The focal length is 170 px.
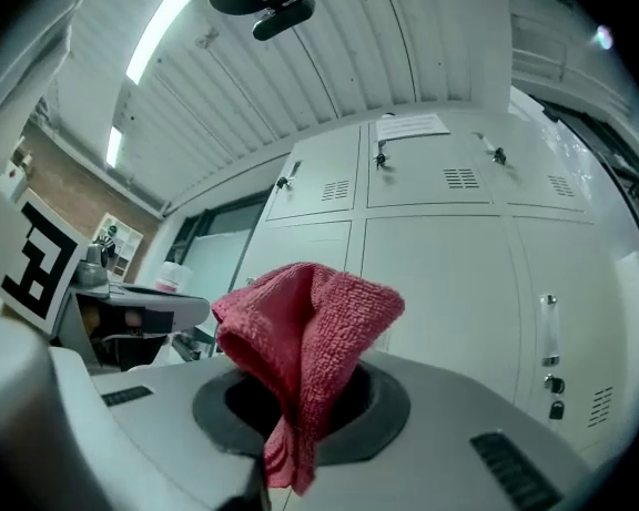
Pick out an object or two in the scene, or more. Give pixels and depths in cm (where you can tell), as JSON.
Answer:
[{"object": "cloth", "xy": [308, 322]}, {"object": "locker doors", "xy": [440, 267], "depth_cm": 23.5}]

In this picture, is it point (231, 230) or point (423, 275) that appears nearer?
point (423, 275)

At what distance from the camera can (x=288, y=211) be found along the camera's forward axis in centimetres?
45.0

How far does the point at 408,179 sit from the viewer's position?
34.0 cm

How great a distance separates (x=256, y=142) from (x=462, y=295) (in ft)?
7.35

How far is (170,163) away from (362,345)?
3.48m

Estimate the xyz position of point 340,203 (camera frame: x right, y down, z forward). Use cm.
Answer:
(4.9, -12.3, 38.6)

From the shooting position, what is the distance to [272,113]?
1368 mm

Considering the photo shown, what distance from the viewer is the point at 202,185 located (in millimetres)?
2305

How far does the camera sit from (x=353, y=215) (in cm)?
35.3

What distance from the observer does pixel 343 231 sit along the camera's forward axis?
34.4 centimetres

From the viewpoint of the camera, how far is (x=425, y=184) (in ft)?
1.03

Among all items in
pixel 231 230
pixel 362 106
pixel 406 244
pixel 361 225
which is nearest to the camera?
pixel 406 244

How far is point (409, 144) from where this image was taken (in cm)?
39.2

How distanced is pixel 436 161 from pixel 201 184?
321.9 cm

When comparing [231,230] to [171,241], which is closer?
[231,230]

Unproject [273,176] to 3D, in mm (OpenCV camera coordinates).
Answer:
(-515, -902, 1763)

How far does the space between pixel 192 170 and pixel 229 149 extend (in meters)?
0.93
